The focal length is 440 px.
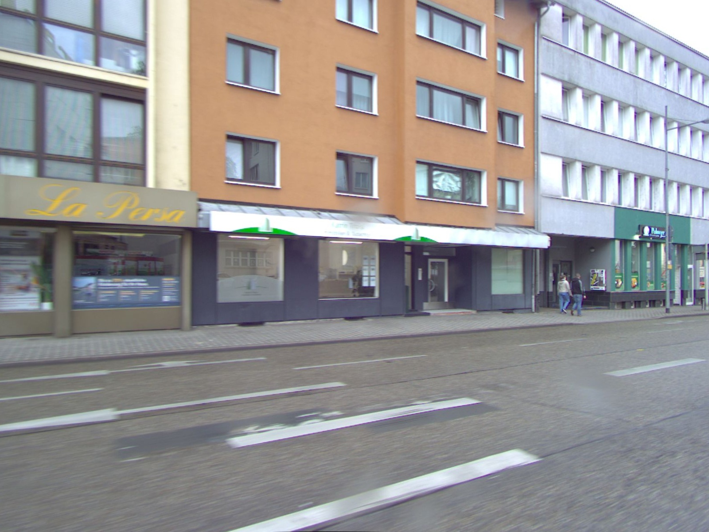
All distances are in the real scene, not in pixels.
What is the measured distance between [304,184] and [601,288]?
691 inches

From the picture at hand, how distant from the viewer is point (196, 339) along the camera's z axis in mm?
10011

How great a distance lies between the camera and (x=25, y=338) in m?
9.11

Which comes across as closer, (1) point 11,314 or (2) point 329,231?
(1) point 11,314

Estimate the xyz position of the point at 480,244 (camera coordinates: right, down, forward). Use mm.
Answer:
(5135, -859, 18160)

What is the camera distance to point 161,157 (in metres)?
11.6

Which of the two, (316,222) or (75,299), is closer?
(75,299)

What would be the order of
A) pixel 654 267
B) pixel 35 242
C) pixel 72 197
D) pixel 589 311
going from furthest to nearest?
pixel 654 267 → pixel 589 311 → pixel 35 242 → pixel 72 197

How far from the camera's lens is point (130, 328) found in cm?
1084

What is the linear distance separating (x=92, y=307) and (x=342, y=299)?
7.32 metres

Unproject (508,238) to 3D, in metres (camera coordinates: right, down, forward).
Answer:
(6.08, -1.05, 17.62)

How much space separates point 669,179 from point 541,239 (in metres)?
13.5

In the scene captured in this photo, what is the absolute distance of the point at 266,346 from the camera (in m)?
10.1

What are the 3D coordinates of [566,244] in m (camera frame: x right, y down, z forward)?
(11.46, -1.13, 24.32)

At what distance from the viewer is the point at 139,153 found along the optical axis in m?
11.5

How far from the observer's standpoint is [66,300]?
10144 mm

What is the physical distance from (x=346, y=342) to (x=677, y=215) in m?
25.5

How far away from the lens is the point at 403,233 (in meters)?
14.7

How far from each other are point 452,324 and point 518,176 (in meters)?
8.42

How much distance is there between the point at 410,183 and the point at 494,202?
16.4ft

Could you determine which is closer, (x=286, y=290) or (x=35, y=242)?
(x=35, y=242)

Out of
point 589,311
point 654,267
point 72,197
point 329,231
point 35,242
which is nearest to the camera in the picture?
point 72,197

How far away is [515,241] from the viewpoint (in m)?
17.7
